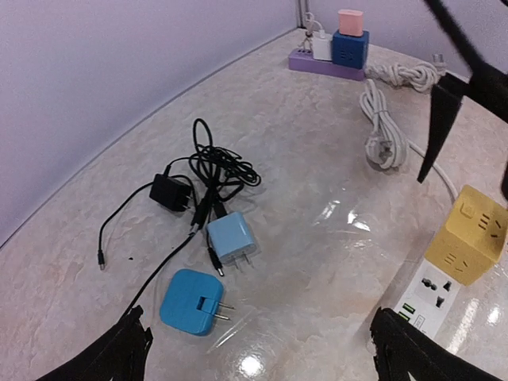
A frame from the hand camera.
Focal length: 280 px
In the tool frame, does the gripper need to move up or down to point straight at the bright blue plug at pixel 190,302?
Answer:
To aim directly at the bright blue plug at pixel 190,302, the end effector must shift, in its own frame, down.
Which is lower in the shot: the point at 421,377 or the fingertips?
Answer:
The point at 421,377 is lower in the shot.
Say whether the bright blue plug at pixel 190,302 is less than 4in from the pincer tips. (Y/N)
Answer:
N.
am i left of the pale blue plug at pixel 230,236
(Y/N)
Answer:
N.
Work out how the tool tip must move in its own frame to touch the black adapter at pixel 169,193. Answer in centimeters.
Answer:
Using the gripper's own axes, the move from the fingertips to the black adapter at pixel 169,193 is 10.8cm to the left, 6.7cm down and 24.5cm forward.
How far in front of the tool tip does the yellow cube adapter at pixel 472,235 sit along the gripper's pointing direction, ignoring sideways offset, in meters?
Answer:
Something like 0.081m.
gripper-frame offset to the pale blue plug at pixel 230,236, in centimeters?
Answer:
The fingertips will meet the pale blue plug at pixel 230,236 after a gripper-frame move of 2.6cm to the left, 8.4cm down and 17.8cm forward.
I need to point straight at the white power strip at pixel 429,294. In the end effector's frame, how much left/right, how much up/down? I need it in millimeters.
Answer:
Aligning the claw with the white power strip at pixel 429,294 in the end effector's frame takes 159mm to the right and 90mm down.
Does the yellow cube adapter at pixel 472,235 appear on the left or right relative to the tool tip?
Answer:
For the yellow cube adapter at pixel 472,235, it's right.
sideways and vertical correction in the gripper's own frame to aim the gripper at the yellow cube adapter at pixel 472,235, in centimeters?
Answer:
The sideways and vertical offset from the gripper's axis to the yellow cube adapter at pixel 472,235 is 17.6cm to the right and 2.4cm down.
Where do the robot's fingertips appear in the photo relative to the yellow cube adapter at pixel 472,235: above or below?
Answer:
In the photo, the robot's fingertips are below the yellow cube adapter at pixel 472,235.
